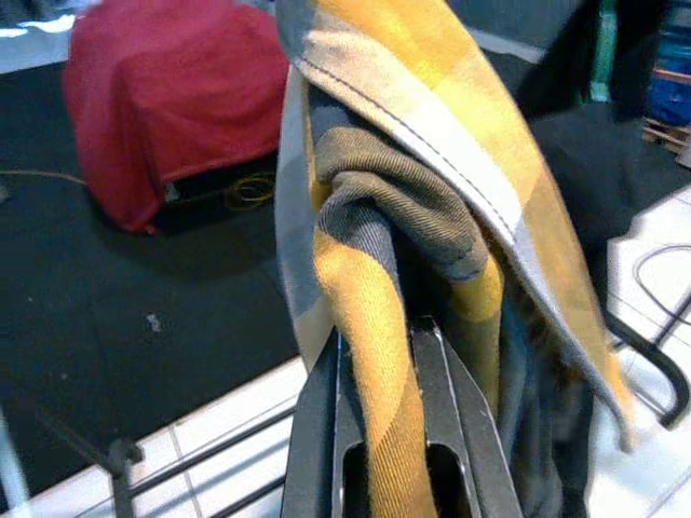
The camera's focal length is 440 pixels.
what is distance of point (377,418) to the camera
Answer in a sentence. Point (377,418) sits about 0.065 metres away.
In this image, is point (173,474) over 0.6 metres away from the camera? Yep.
Assess if point (234,444) is at a larger distance from the camera than point (448,240). Yep.
From this vantage point, how far off is point (454,387)? Tell me briefly. 0.073 metres.
I'd like the distance from the camera to point (327,137). Tell me briefly. Close to 0.090 metres.
depth from camera for point (374,134)
Tell me briefly. 0.088 metres or so.
Find the real distance, not the image one, between point (374,134) and point (377,418). Tell me briefly. Around 0.054 metres.
